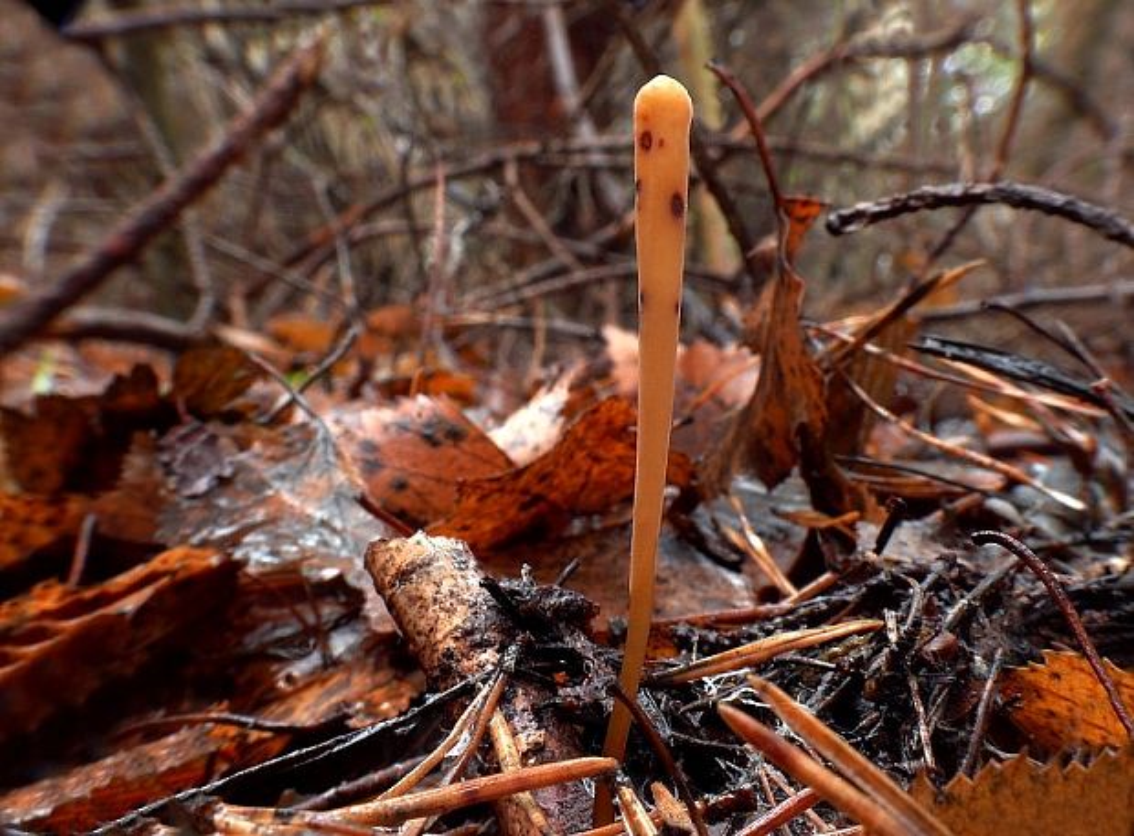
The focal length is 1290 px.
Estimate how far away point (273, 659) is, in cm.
17.2
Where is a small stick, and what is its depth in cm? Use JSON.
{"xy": [443, 794], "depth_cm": 12.0}
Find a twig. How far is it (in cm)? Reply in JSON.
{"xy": [962, 450], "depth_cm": 20.0}
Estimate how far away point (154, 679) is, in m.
0.17
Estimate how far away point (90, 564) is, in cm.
19.4
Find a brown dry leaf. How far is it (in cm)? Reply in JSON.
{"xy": [556, 482], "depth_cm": 17.8}
